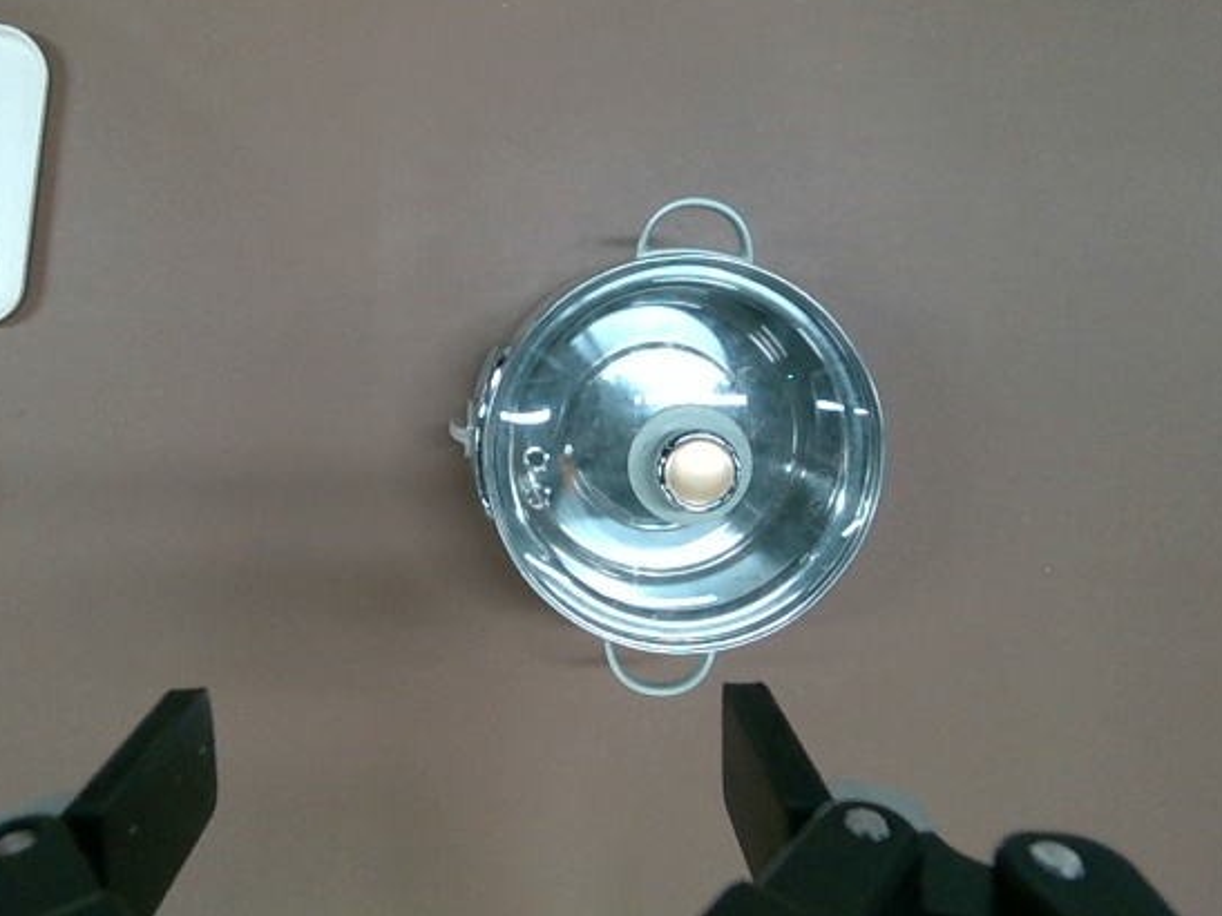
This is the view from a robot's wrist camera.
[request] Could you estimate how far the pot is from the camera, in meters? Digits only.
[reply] 0.472
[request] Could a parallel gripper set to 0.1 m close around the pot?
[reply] no
